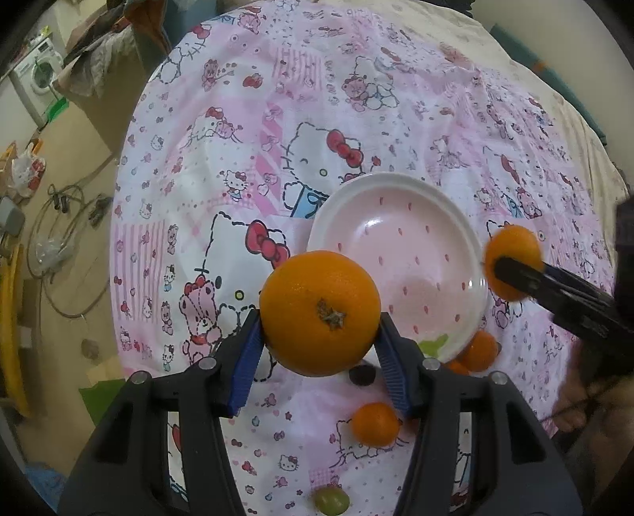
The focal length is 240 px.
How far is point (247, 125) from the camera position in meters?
0.244

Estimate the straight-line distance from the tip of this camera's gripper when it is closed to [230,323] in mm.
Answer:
82

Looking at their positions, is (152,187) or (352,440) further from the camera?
(152,187)

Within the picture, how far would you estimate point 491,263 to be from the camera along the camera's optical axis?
153 mm

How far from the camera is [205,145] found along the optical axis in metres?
0.215

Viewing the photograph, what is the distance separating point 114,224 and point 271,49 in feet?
1.116

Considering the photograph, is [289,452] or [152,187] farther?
[152,187]

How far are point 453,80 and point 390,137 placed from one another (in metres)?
0.301

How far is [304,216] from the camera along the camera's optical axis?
0.231 metres

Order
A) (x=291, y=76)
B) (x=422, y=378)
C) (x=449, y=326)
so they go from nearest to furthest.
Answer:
(x=422, y=378), (x=449, y=326), (x=291, y=76)

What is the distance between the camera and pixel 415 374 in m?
0.072

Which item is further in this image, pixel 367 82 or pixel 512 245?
pixel 367 82

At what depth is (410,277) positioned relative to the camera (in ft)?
0.784

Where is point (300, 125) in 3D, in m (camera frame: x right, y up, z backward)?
(-0.021, 0.158, -0.269)

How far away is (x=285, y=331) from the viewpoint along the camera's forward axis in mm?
96

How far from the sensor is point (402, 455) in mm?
166

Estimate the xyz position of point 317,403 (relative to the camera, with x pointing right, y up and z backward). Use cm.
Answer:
(-0.1, -12.5, -17.8)

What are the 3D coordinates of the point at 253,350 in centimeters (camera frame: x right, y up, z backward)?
(-2.7, -3.9, -9.3)

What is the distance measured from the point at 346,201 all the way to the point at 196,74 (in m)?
0.262

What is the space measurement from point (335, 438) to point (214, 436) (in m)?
0.171

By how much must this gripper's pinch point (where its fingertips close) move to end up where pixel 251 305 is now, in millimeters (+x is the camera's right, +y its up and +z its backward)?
(-53, -6, -54)

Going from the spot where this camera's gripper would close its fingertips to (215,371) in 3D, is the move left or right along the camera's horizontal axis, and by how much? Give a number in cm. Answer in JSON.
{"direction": "left", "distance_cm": 3.4}

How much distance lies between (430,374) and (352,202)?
18.9 cm

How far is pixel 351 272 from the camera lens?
4.21 inches

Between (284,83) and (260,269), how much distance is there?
26.7cm

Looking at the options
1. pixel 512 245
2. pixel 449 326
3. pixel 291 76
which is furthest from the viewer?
pixel 291 76

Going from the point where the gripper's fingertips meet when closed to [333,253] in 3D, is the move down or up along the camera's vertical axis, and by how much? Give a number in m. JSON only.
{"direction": "up", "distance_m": 0.035}
